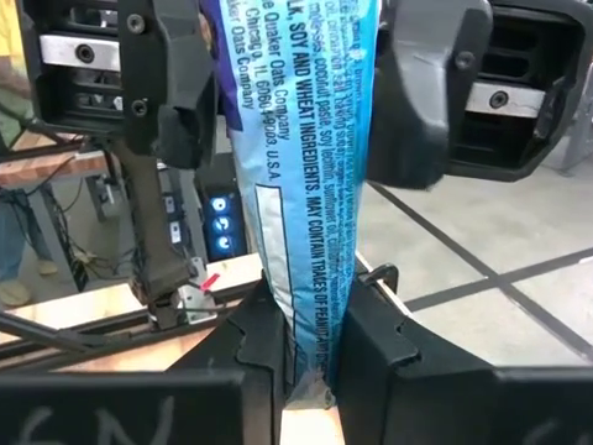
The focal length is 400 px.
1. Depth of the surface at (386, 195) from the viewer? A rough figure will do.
The surface at (386, 195) is at a depth of 2.9 m.
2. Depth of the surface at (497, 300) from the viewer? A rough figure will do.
The surface at (497, 300) is at a depth of 1.9 m.
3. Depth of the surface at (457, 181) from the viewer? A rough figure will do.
The surface at (457, 181) is at a depth of 3.0 m.
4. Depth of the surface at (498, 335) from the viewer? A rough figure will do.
The surface at (498, 335) is at a depth of 1.8 m.
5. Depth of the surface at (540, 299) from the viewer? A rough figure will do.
The surface at (540, 299) is at a depth of 1.9 m.
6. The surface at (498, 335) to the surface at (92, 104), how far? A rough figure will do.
The distance of the surface at (498, 335) from the surface at (92, 104) is about 1.9 m.
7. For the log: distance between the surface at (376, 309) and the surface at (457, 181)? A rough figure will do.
Taking depth into account, the surface at (376, 309) and the surface at (457, 181) are 3.2 m apart.
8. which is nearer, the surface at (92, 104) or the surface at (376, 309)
Of the surface at (92, 104) and the surface at (376, 309), the camera is closer to the surface at (376, 309).
